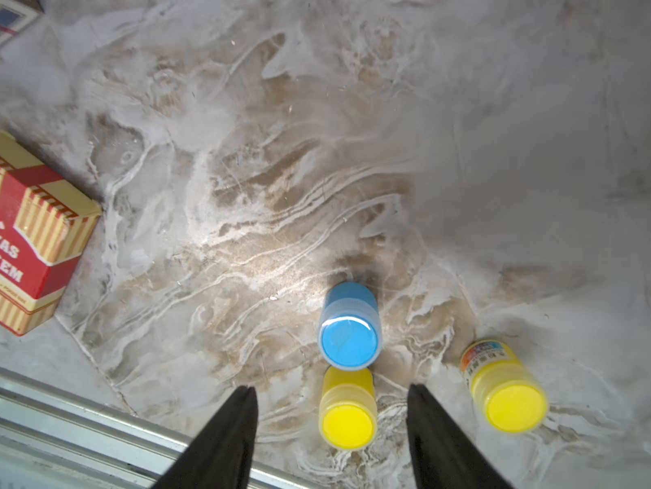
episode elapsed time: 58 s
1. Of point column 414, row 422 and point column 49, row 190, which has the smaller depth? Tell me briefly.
Point column 414, row 422, by the look of it.
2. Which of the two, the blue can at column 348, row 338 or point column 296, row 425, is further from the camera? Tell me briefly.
Point column 296, row 425, I'd say.
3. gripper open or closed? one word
Open
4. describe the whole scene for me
A wrist camera looks down at a grey and brown marbled surface, with two dark gripper fingers at the bottom edge. A blue-topped container and two yellow-topped ones sit near the gripper, and a red and cream striped box is at the left. A metal rail runs along the lower left, and part of another object shows in the top left corner.
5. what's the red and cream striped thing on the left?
It's a cardboard box or carton with printed lettering on it.
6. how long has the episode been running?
58 seconds
